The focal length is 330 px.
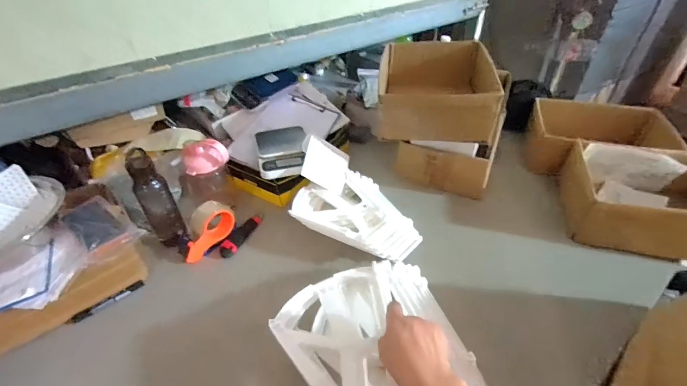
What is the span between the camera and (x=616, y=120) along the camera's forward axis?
1031mm

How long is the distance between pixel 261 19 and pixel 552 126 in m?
0.985

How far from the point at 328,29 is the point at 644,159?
94.3 centimetres

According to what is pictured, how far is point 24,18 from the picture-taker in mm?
820

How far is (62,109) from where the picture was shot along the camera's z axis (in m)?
0.766

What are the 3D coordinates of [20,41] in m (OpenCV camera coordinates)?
(-0.876, -0.410, 0.859)

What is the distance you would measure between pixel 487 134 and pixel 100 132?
3.291ft

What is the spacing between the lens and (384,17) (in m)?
1.157

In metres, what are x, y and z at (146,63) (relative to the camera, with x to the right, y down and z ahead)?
(-0.467, -0.305, 0.763)

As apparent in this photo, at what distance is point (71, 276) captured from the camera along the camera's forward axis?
1.874 feet

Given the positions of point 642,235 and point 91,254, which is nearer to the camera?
point 91,254

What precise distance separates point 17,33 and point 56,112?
301 millimetres

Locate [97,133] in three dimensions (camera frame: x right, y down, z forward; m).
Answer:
(-0.683, -0.165, 0.888)

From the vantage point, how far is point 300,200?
0.793 metres

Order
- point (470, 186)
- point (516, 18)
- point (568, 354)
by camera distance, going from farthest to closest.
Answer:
point (516, 18) > point (470, 186) > point (568, 354)

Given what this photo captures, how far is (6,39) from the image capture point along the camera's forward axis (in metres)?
0.829

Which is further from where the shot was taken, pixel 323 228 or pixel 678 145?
pixel 678 145

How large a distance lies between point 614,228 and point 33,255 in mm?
1166

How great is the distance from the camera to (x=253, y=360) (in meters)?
0.586

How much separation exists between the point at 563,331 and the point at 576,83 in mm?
1962

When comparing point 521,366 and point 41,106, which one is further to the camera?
point 41,106

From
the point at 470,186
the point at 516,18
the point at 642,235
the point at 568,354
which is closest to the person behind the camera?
the point at 568,354

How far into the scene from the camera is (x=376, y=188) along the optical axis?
2.987 feet
